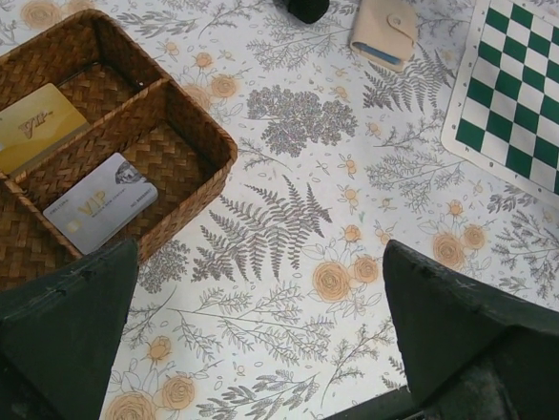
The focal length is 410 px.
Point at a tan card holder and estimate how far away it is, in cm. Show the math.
Pixel: (386, 31)
Opposite edges: (356, 17), (415, 42)
Span in pixels = sqrt((415 - 356)**2 + (42 - 17)**2) = 64 px
Real span ~ 8.8 cm
Depth = focal length * real span / span in pixels = 410 * 8.8 / 64 = 56.4 cm
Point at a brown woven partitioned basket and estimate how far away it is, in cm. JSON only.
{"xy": [1, 247], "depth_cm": 34.5}
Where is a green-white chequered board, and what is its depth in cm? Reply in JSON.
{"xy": [551, 123], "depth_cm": 56.0}
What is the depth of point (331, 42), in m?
0.513
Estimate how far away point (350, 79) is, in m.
0.501
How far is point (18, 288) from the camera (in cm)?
9.6
